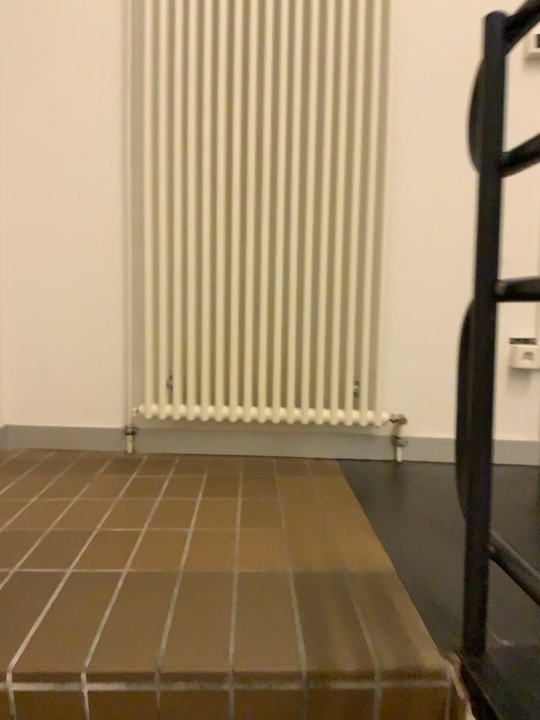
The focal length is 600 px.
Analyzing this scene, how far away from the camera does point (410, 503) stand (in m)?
1.56

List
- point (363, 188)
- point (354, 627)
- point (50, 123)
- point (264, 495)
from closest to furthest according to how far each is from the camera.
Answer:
point (354, 627) < point (264, 495) < point (363, 188) < point (50, 123)

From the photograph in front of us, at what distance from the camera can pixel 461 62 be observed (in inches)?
72.2

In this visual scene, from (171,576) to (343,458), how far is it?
3.02ft

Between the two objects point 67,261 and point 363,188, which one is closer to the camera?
point 363,188

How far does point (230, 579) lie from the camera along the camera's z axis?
1103mm

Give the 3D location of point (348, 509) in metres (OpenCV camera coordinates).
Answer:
(0.20, 0.39, 1.48)

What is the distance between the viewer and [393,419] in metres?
1.88

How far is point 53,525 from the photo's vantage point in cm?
134

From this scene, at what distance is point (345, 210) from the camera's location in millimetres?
1854

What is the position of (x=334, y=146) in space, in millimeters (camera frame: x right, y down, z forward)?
(202, -632, 1857)

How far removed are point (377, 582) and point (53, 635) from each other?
0.56m

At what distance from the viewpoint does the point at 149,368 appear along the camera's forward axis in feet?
6.43

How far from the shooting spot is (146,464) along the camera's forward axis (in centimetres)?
188

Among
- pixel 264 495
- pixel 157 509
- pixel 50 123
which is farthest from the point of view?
pixel 50 123

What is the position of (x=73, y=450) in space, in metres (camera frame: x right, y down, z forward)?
(-0.66, 0.33, 2.02)

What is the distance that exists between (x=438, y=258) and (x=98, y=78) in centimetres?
124

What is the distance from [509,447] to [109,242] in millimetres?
1436

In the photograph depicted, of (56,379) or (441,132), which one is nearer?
(441,132)

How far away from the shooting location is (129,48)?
1.92 meters

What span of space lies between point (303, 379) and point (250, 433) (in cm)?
26

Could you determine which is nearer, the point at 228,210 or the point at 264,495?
the point at 264,495

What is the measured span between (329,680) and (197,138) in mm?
1564
